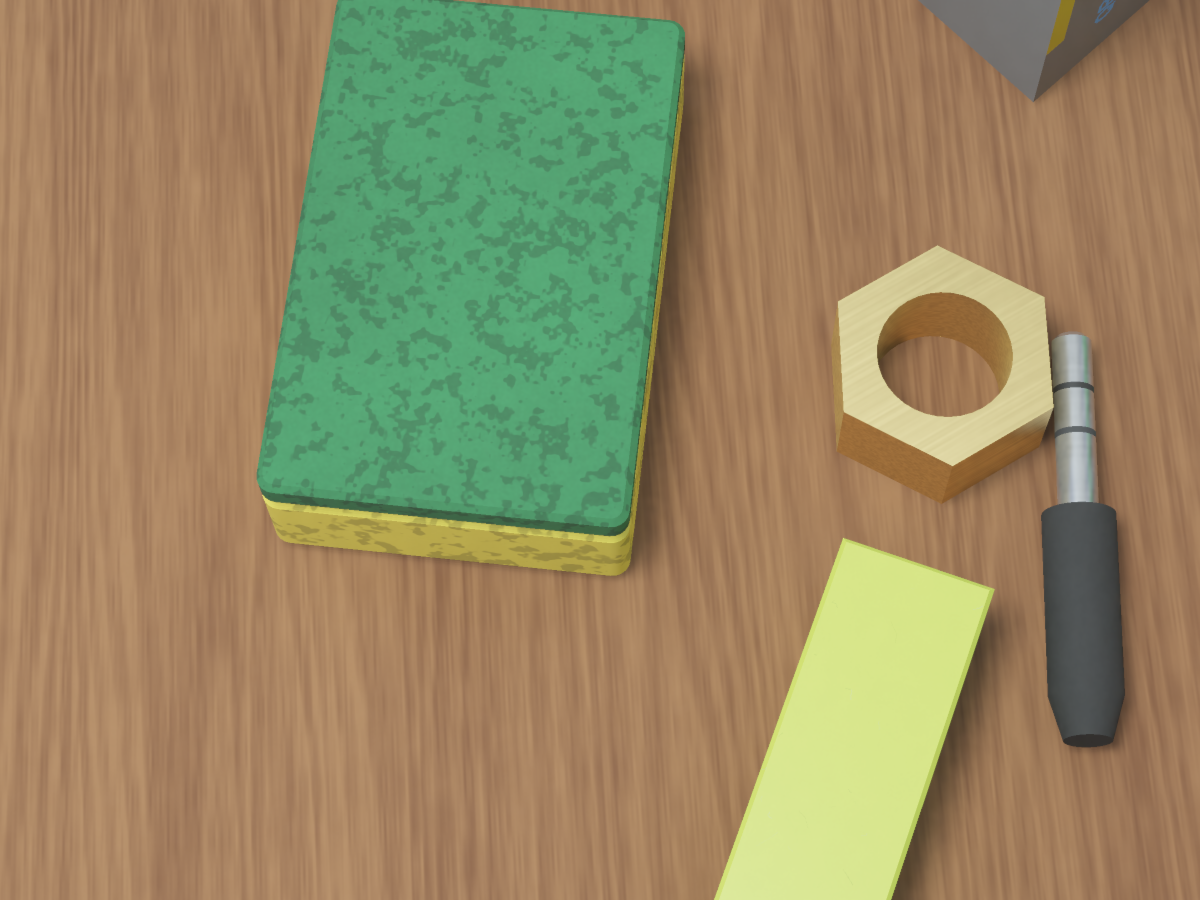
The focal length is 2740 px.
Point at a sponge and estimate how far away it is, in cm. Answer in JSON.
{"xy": [477, 285], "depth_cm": 41.9}
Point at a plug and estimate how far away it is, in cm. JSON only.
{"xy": [1080, 564], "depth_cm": 41.5}
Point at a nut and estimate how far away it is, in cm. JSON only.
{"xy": [964, 317], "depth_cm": 43.3}
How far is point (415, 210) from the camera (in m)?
0.423
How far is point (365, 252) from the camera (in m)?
0.421
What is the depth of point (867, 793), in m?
0.395
